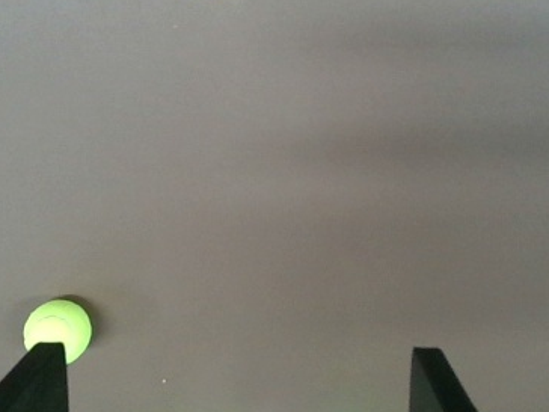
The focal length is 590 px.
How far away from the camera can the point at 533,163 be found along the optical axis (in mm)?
603

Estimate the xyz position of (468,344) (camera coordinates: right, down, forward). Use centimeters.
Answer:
(22.4, 15.9, 68.6)

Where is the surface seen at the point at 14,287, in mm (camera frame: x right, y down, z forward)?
(-281, 87, 640)

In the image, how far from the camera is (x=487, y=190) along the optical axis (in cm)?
61.4

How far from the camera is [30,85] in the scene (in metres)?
0.557

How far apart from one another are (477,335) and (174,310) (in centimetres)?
34.6

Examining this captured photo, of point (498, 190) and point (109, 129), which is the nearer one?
point (109, 129)

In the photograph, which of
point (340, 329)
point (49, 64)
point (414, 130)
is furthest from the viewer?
point (340, 329)

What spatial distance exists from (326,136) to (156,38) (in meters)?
0.191

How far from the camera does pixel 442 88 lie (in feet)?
1.870

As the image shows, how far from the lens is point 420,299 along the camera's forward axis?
2.169 feet

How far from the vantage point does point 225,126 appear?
57.8 centimetres

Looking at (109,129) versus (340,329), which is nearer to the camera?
(109,129)

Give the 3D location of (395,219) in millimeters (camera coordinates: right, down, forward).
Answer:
(129, 14, 623)

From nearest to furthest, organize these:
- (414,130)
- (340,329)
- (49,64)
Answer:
(49,64) → (414,130) → (340,329)

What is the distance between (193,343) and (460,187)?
34.0 centimetres

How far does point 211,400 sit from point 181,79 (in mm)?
380

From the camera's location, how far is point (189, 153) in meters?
0.587

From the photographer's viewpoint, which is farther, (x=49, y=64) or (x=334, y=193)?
(x=334, y=193)

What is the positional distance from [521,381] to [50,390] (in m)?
0.680

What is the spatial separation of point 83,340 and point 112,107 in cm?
24.5

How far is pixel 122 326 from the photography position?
66.2cm

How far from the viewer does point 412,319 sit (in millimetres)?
670
